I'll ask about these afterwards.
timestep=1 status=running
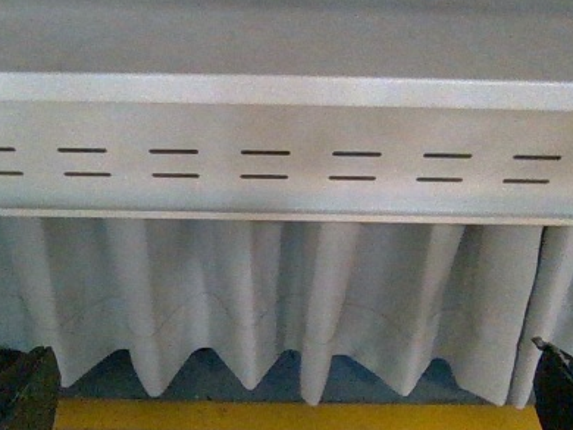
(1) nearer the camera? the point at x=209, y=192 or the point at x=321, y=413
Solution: point at x=209, y=192
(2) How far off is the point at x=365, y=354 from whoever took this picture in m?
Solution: 0.829
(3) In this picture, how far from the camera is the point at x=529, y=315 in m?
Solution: 0.749
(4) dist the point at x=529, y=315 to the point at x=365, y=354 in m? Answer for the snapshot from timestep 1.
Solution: 0.218
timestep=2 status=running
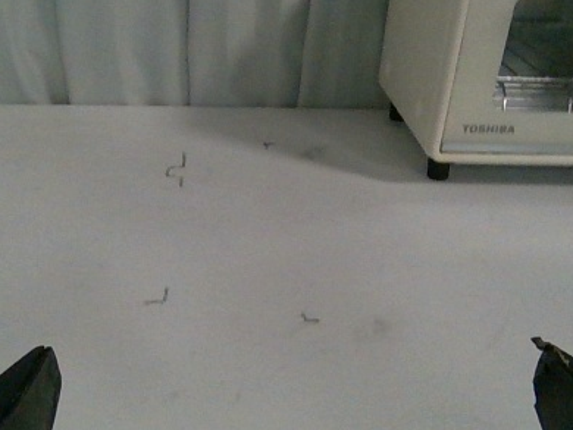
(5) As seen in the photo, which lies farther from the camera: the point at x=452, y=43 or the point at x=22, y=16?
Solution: point at x=22, y=16
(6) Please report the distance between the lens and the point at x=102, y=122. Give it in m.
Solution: 0.706
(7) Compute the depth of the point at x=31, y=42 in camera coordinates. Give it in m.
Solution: 0.646
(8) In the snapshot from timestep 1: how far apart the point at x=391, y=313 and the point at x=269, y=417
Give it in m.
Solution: 0.217
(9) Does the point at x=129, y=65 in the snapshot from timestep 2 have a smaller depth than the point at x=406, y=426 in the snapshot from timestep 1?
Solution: Yep.
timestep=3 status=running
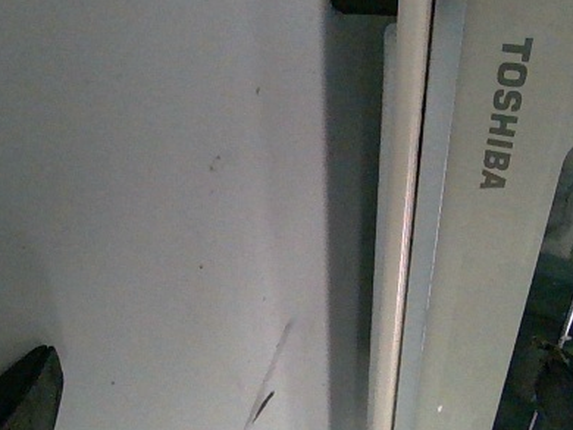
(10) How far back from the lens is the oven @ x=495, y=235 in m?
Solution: 0.166
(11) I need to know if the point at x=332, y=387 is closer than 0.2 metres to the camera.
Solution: Nope.
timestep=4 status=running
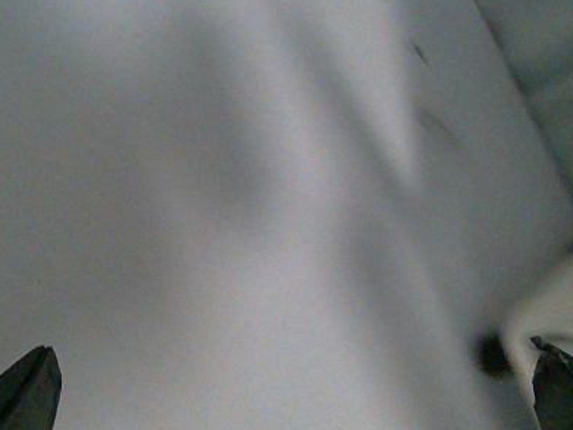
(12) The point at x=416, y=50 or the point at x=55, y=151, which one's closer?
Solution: point at x=55, y=151
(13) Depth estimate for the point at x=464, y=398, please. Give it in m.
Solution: 0.240
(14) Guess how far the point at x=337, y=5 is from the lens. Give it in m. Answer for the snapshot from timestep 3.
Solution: 0.168
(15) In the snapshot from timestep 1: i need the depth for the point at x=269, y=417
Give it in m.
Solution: 0.792
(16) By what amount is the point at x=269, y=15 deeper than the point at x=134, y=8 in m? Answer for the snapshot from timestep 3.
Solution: 0.042
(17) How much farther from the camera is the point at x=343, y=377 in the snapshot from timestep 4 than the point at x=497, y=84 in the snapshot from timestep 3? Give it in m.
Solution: 0.057
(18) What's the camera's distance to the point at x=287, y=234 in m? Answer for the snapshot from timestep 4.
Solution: 0.204
